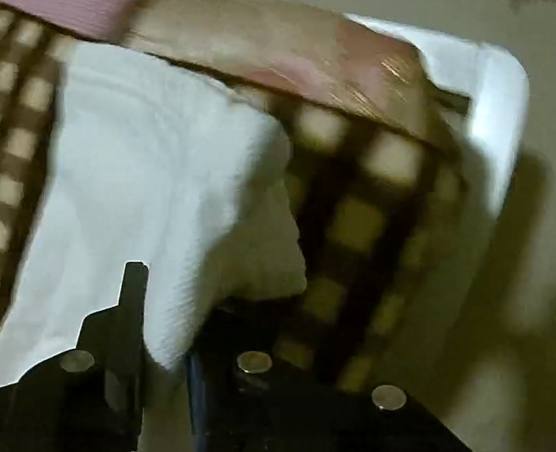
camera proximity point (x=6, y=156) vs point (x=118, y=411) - Point (x=118, y=411).
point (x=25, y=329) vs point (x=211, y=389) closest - Point (x=211, y=389).
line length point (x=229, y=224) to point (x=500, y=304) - 477 millimetres.
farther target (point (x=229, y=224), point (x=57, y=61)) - Point (x=57, y=61).
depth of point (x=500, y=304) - 469 millimetres.
